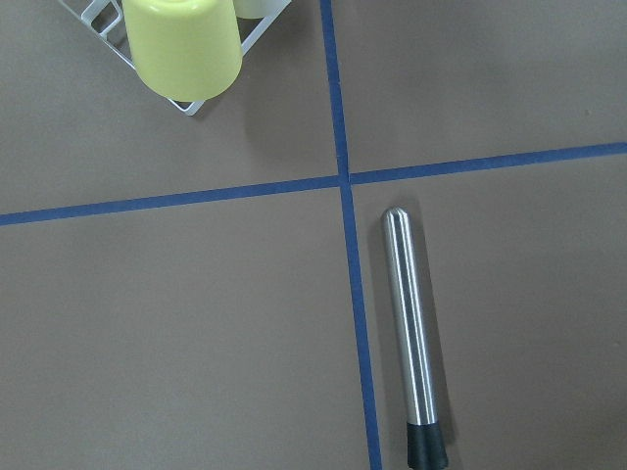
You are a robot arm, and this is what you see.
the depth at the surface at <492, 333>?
14.8 inches or so.
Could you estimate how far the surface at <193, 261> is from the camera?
15.5 inches from the camera.
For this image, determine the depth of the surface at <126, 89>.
15.9 inches from the camera.
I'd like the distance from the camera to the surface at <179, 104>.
About 15.6 inches.
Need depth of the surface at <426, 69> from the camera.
Somewhere near 15.2 inches.
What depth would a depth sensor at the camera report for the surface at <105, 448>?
15.5 inches.
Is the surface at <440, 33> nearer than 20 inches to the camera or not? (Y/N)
Y
